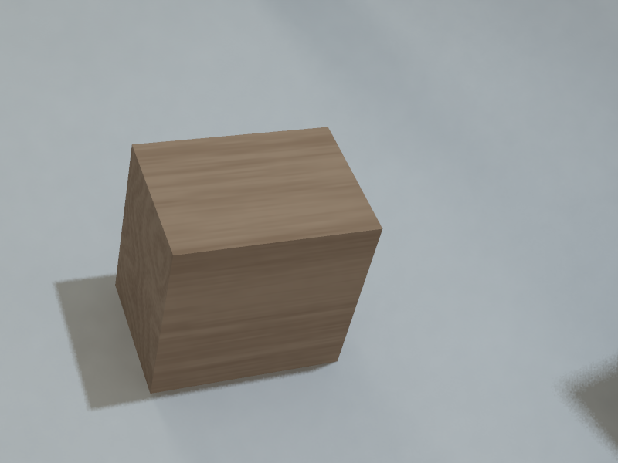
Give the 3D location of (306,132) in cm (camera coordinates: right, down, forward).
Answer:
(-0.1, -3.2, 37.4)

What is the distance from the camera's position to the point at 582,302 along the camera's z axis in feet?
1.435

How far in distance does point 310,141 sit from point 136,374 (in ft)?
0.306

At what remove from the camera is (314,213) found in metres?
0.348

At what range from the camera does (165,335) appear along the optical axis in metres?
0.350

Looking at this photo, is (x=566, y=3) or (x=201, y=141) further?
(x=566, y=3)

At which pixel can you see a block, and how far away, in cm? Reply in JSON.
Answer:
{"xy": [241, 255], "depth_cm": 33.5}

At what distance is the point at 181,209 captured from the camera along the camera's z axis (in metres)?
0.338

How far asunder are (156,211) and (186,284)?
0.023 metres

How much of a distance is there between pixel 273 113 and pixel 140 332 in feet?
0.461

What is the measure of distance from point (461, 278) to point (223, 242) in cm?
13.0

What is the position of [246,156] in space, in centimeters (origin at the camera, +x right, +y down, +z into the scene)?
(-1.9, -2.3, 36.0)

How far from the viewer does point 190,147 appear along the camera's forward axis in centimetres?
35.8

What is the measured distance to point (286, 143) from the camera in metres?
0.368

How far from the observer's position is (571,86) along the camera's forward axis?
536 mm

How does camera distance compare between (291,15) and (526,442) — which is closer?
(526,442)

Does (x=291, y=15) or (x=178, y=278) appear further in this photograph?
(x=291, y=15)

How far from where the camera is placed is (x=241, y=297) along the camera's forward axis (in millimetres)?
350
